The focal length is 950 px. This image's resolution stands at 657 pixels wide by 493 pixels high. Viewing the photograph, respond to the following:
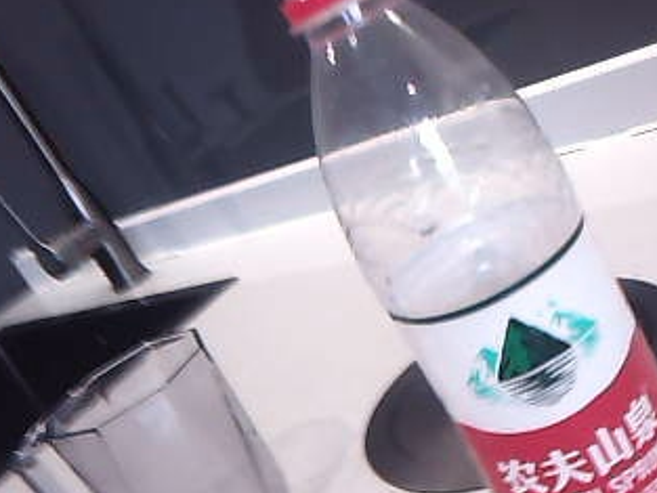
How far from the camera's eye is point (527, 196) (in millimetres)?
247

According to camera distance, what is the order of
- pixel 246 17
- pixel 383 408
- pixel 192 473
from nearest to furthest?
pixel 192 473
pixel 383 408
pixel 246 17

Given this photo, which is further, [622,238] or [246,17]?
[246,17]

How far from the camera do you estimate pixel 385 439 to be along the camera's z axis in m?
0.480

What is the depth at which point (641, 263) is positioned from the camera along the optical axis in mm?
512

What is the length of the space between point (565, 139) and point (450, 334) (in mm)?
516

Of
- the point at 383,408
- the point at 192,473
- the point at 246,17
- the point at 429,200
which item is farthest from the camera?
the point at 246,17

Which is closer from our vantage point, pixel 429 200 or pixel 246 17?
pixel 429 200

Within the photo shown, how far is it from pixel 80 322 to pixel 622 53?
644 millimetres

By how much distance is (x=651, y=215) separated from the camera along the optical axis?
0.558 m

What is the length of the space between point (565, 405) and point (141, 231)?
3.016 feet

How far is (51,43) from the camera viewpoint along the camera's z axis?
3.390ft

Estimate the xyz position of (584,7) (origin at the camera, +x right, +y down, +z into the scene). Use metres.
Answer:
(0.186, -0.173, 0.697)

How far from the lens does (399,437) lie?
0.474 m

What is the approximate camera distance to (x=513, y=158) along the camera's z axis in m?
0.246

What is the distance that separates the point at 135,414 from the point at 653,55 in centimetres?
45.3

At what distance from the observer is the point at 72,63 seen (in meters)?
1.032

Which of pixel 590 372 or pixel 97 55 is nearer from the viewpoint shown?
pixel 590 372

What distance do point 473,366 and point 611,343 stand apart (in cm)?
3.9

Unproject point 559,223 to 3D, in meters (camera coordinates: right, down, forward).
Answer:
(0.061, -0.006, 0.249)

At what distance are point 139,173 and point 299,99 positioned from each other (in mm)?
262

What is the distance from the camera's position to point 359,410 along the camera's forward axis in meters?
0.523

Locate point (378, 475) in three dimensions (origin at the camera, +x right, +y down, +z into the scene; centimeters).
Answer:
(2.4, 10.9, 45.1)
